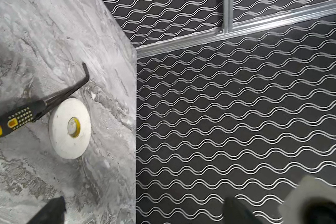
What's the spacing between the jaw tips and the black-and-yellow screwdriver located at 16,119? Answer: My estimate: 26.6 centimeters.
